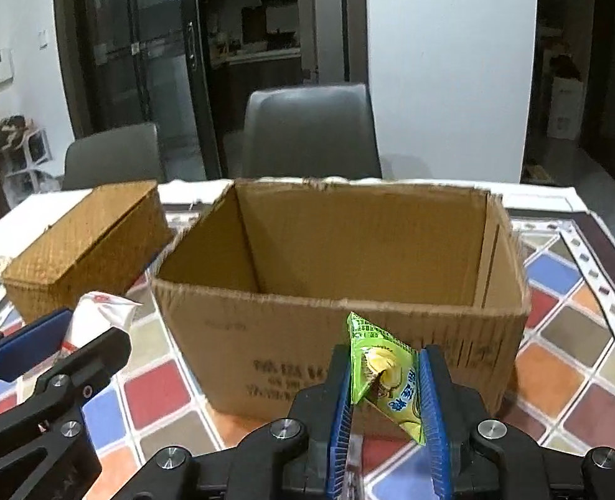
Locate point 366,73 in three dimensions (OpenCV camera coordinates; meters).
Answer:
(0.189, -0.632, 1.266)

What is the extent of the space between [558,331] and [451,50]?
1146 millimetres

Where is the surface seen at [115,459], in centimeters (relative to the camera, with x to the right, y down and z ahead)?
(-18.6, 18.5, 28.3)

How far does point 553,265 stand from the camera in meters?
0.414

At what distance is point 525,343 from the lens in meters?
0.326

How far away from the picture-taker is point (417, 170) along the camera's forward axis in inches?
56.08

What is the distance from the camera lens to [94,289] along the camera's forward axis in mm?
432

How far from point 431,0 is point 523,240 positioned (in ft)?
3.361

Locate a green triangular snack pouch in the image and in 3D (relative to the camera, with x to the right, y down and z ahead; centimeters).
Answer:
(384, 366), at (2.1, 3.3, 10.2)

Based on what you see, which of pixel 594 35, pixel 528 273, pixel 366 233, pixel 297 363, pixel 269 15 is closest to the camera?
pixel 297 363

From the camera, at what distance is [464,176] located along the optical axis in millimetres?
1384

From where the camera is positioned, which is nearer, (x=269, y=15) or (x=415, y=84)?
(x=415, y=84)

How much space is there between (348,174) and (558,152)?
2.533 metres

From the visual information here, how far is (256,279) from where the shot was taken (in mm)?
403

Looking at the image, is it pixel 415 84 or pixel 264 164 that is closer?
pixel 264 164

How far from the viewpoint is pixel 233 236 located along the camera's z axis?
352mm

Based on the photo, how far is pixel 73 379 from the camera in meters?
0.120

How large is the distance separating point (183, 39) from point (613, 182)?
2.862 meters
